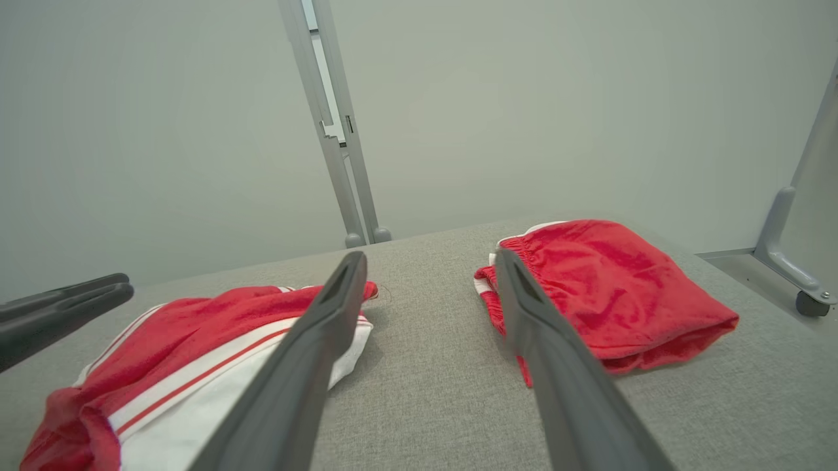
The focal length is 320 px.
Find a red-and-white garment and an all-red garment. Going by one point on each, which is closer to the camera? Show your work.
Red-and-white garment: pixel (196, 353), depth: about 20.4 cm
All-red garment: pixel (588, 294), depth: about 24.2 cm
Comparison: 20.4 < 24.2
Closer to the camera: red-and-white garment
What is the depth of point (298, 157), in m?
0.68
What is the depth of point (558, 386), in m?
0.07
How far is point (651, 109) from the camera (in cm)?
67.3
